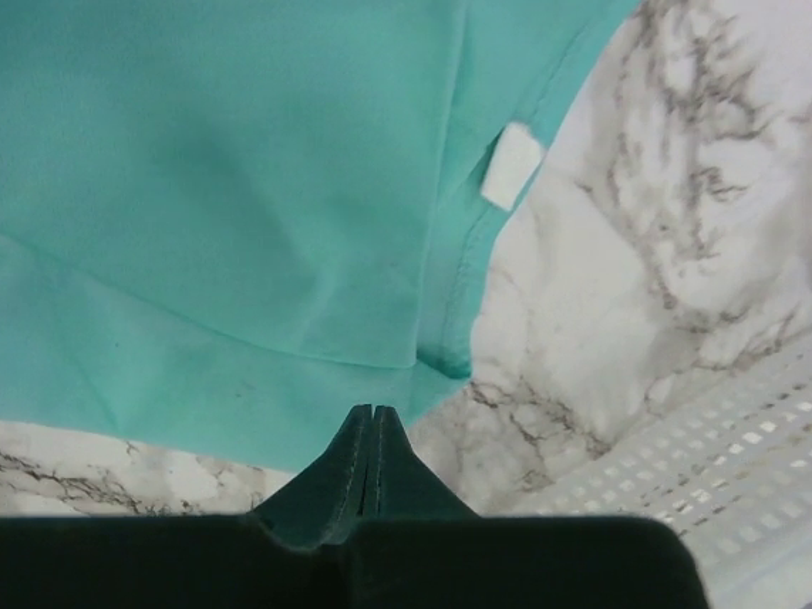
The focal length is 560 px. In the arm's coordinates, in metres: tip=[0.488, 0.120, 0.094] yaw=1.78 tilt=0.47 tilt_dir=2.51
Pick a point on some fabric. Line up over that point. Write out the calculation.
Fabric: pixel (218, 228)
Going straight down, the gripper lands at: (315, 310)
Offset right in the image ≈ -0.028 m
Offset up in the image ≈ 0.033 m
Image right, in the arm's axes = (cos(yaw), sin(yaw)) = (cos(1.78), sin(1.78)) = (-0.208, 0.978)
Image up, in the arm's axes = (-sin(yaw), cos(yaw)) = (-0.978, -0.208)
Move = offset right · image right + offset up · image up = -0.028 · (-0.208, 0.978) + 0.033 · (-0.978, -0.208) = (-0.026, -0.034) m
Target = tip + move = (0.488, 0.120) + (-0.026, -0.034) = (0.462, 0.086) m
Length of the move = √((-0.026)² + (-0.034)²) = 0.043 m
Lined up to begin with (within 0.02 m)? 0.043 ≥ 0.02, so no
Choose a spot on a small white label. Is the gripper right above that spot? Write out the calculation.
Small white label: pixel (518, 155)
Going straight down, the gripper lands at: (315, 310)
Offset right in the image ≈ 0.080 m
Offset up in the image ≈ 0.045 m
Image right, in the arm's axes = (cos(yaw), sin(yaw)) = (cos(1.78), sin(1.78)) = (-0.208, 0.978)
Image up, in the arm's axes = (-sin(yaw), cos(yaw)) = (-0.978, -0.208)
Move = offset right · image right + offset up · image up = 0.080 · (-0.208, 0.978) + 0.045 · (-0.978, -0.208) = (-0.061, 0.069) m
Target = tip + move = (0.488, 0.120) + (-0.061, 0.069) = (0.427, 0.189) m
Length of the move = √((-0.061)² + 0.069²) = 0.092 m
Lined up (within 0.02 m)? 0.092 ≥ 0.02, so no
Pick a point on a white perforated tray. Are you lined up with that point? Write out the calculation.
White perforated tray: pixel (743, 470)
Going straight down, the gripper lands at: (315, 310)
Offset right in the image ≈ 0.257 m
Offset up in the image ≈ -0.159 m
Image right, in the arm's axes = (cos(yaw), sin(yaw)) = (cos(1.78), sin(1.78)) = (-0.208, 0.978)
Image up, in the arm's axes = (-sin(yaw), cos(yaw)) = (-0.978, -0.208)
Move = offset right · image right + offset up · image up = 0.257 · (-0.208, 0.978) + (-0.159) · (-0.978, -0.208) = (0.102, 0.284) m
Target = tip + move = (0.488, 0.120) + (0.102, 0.284) = (0.590, 0.404) m
Length of the move = √(0.102² + 0.284²) = 0.302 m
Lined up (within 0.02 m)? 0.302 ≥ 0.02, so no
